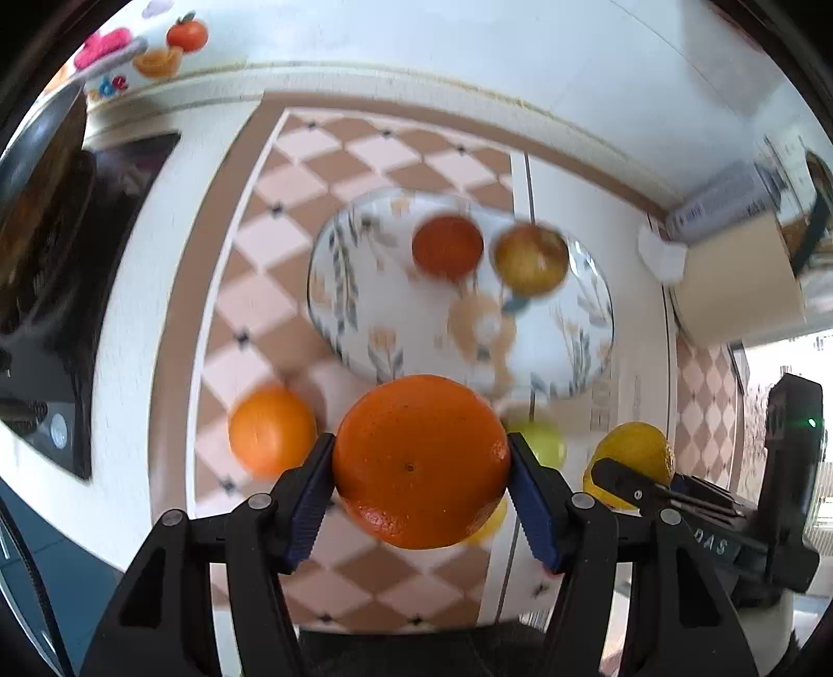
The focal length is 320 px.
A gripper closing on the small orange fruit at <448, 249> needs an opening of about 5.2 cm.
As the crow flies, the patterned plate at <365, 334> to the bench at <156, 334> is 19.0 cm.
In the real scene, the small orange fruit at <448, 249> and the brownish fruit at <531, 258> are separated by 6.5 cm, point to point.
